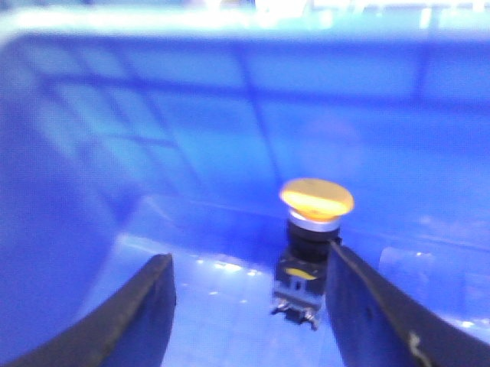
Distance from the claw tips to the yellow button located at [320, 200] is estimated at 93 mm.
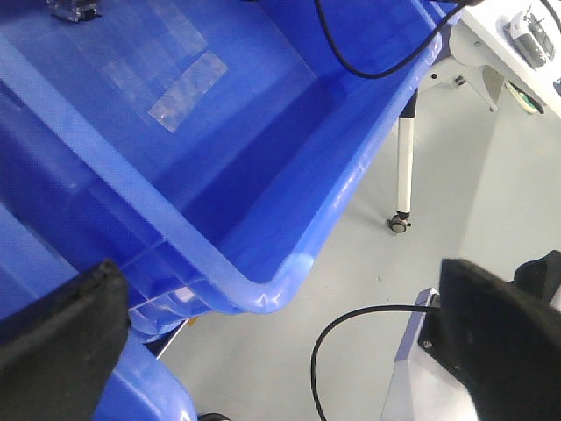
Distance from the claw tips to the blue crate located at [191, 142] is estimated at 345 mm.
